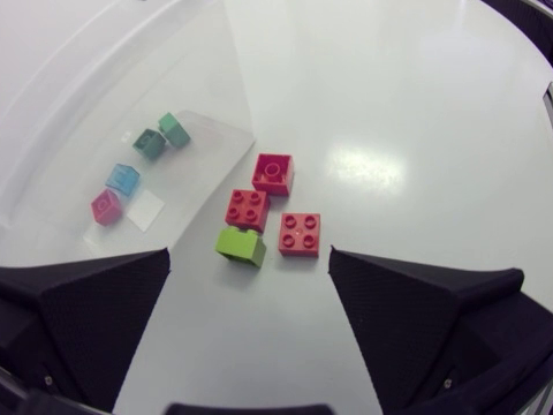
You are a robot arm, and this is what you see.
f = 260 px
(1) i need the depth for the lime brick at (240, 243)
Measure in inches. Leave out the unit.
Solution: 7.8
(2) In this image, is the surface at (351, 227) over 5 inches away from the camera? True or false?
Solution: true
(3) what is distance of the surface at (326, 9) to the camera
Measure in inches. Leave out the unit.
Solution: 15.2
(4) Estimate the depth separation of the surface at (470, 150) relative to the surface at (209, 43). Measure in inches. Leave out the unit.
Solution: 2.8
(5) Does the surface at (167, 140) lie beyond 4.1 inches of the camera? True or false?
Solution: true
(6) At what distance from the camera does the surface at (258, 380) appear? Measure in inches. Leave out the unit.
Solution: 7.0
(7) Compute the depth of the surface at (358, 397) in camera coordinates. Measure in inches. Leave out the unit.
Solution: 6.3
